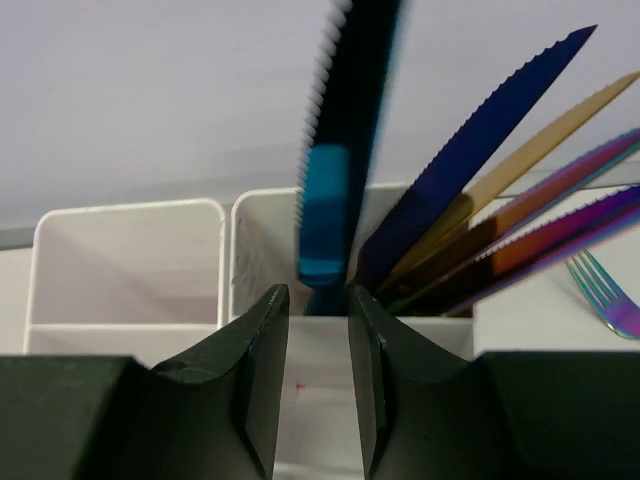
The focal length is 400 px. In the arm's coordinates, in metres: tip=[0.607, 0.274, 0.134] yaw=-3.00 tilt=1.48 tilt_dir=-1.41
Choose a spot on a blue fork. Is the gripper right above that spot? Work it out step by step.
Blue fork: pixel (612, 304)
Going straight down, the gripper lands at: (321, 305)
Offset right in the picture ≈ 0.163 m
Offset up in the picture ≈ 0.036 m
Picture right, in the arm's axes = (cos(yaw), sin(yaw)) = (cos(-3.00), sin(-3.00)) = (-0.990, -0.141)
Picture up, in the arm's axes = (-sin(yaw), cos(yaw)) = (0.141, -0.990)
Move = offset right × picture right + offset up × picture up = 0.163 × (-0.990, -0.141) + 0.036 × (0.141, -0.990) = (-0.156, -0.059) m
Target = tip + move = (0.607, 0.274) + (-0.156, -0.059) = (0.451, 0.215) m
Length of the move = √((-0.156)² + (-0.059)²) = 0.167 m
Lined up (within 0.02 m)? 0.167 ≥ 0.02, so no
